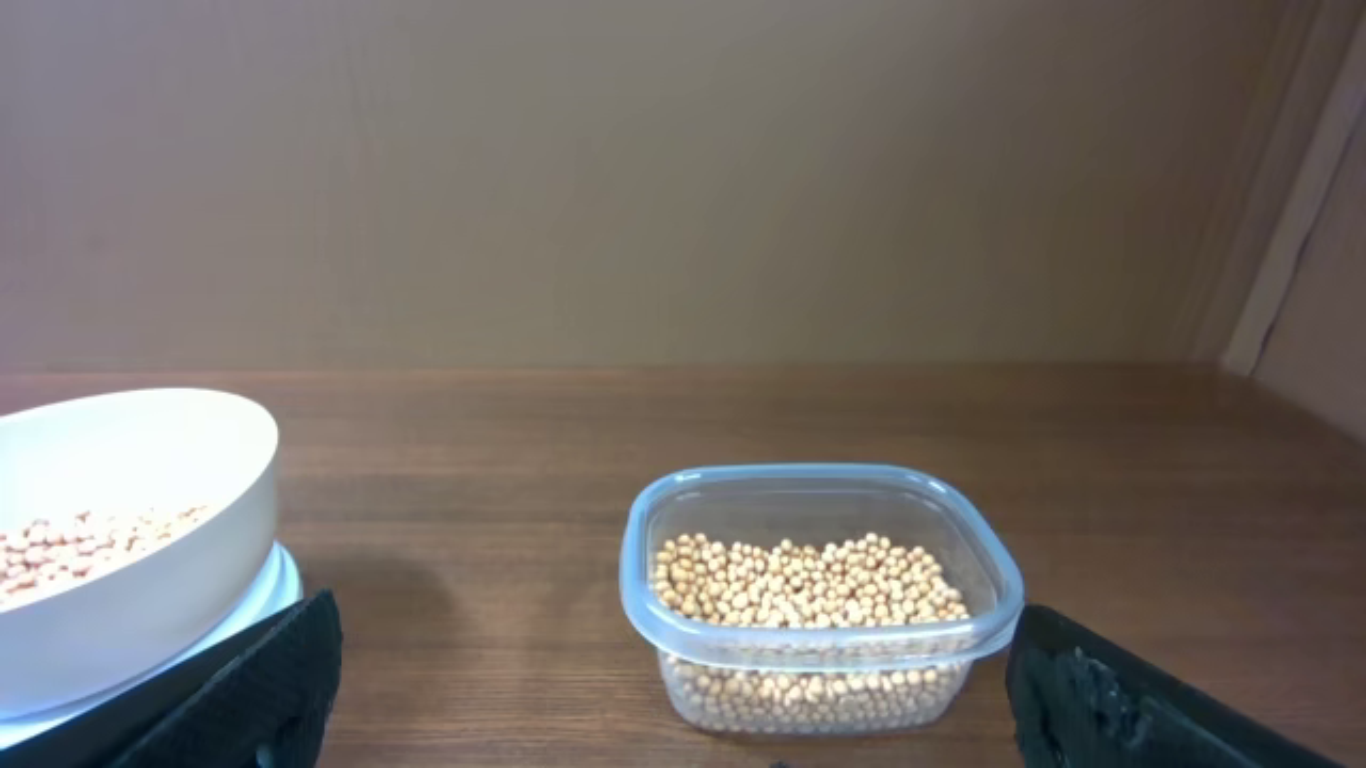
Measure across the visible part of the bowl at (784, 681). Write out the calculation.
True size ≈ 15.3 cm
Opposite edges: (622, 598), (1023, 598)
Apparent size = 1023 − 622 = 401 px
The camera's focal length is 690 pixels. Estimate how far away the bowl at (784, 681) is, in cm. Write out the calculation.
Depth = focal length × true size / apparent size = 690 × 15.3 / 401 = 26.3 cm
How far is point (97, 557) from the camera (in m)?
0.307
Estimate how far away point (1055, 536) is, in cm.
41.4
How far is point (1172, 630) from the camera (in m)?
0.345
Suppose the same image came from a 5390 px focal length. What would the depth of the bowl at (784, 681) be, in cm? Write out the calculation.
Depth = focal length × true size / apparent size = 5390 × 15.3 / 401 = 205.7 cm
